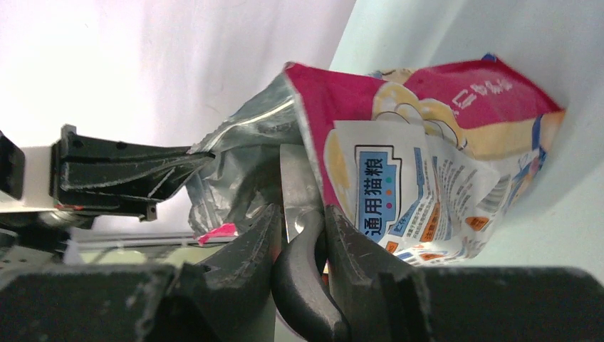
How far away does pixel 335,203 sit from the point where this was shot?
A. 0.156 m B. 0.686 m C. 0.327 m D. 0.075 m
A
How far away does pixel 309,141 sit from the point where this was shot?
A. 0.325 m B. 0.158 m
B
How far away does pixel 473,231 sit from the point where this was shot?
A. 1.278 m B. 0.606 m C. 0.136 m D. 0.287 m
D
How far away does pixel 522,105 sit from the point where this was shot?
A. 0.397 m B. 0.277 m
B
